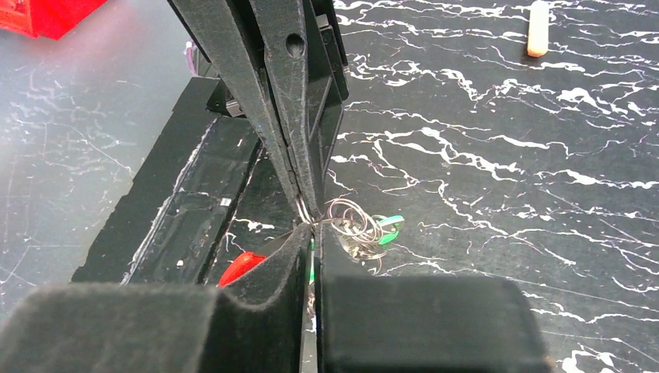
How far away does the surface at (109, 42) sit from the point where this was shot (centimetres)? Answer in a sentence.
In this image, the depth of the surface at (109, 42) is roughly 50cm.

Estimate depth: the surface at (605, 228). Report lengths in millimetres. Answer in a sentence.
The camera sees the surface at (605, 228) at a depth of 320mm.

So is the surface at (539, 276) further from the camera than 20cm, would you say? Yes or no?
Yes.

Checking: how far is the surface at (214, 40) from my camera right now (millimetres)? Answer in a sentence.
In this image, the depth of the surface at (214, 40) is roughly 143mm.

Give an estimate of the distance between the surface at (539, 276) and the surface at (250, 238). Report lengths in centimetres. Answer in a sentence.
The estimated distance from the surface at (250, 238) to the surface at (539, 276) is 27cm.

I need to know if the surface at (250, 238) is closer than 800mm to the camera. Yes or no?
Yes.

